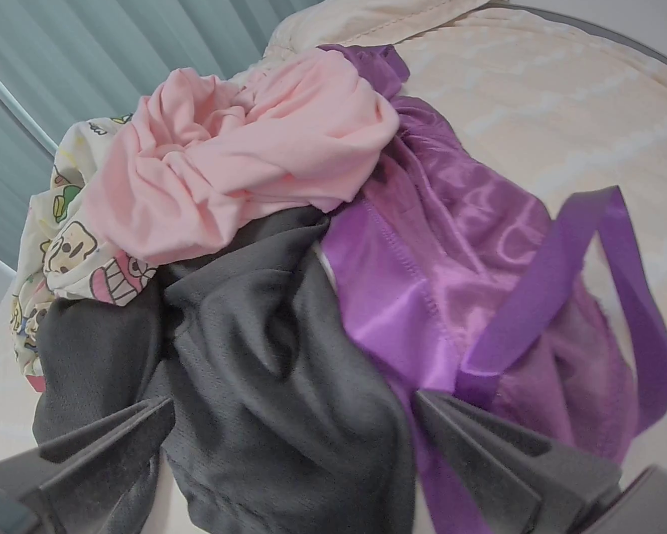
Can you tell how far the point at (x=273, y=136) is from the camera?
0.116 metres

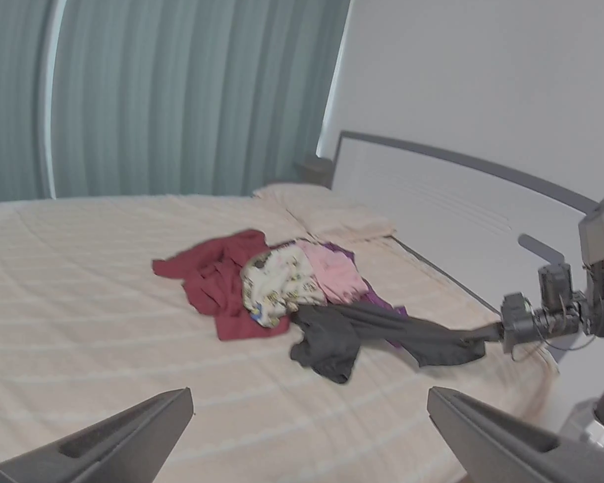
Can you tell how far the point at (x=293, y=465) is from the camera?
0.273 metres

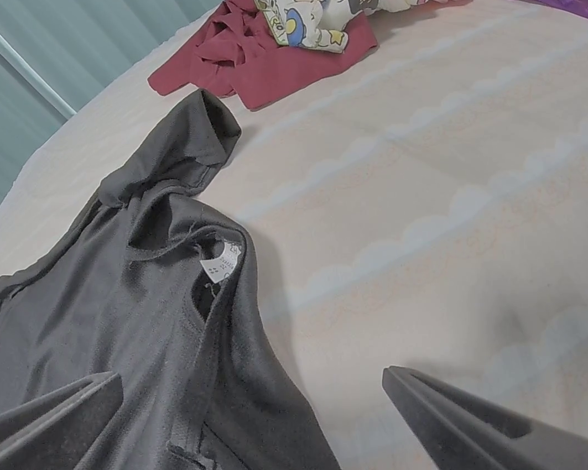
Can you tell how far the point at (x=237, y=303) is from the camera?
0.151 metres

